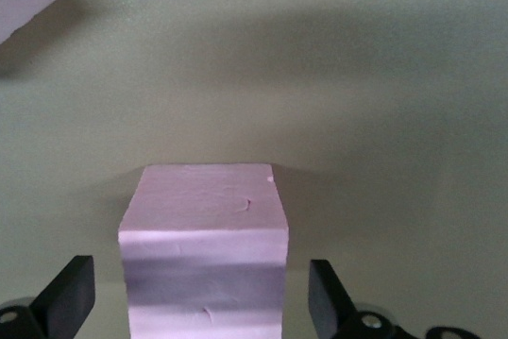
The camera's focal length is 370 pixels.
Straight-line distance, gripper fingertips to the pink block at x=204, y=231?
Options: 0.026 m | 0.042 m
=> 0.042 m
